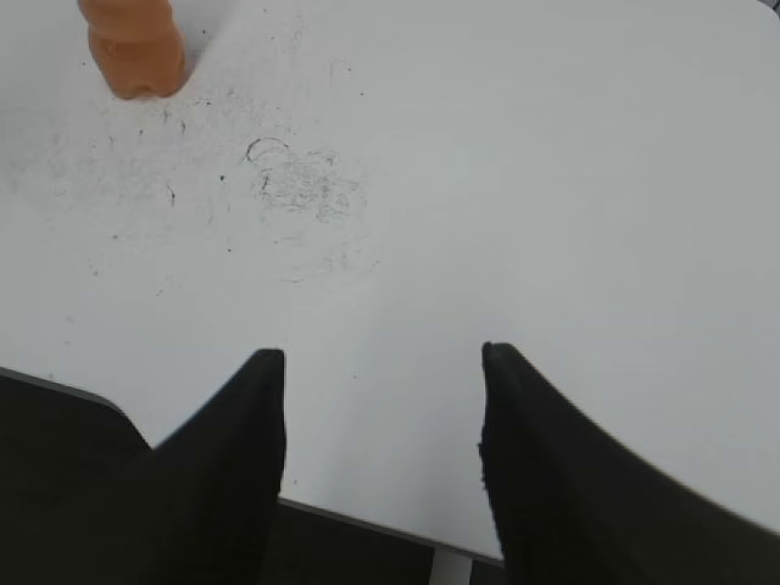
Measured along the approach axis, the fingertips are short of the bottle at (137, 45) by 319 mm.
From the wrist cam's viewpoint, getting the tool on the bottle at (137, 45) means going up.
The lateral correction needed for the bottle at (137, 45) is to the left.
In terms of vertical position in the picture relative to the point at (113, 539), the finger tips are further up.
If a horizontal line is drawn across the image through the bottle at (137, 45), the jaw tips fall below it.
